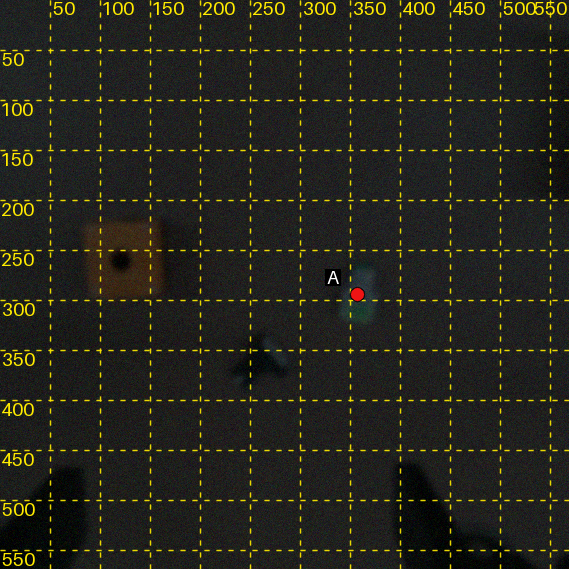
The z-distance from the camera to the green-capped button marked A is 57.5 cm.
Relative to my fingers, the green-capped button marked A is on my right.
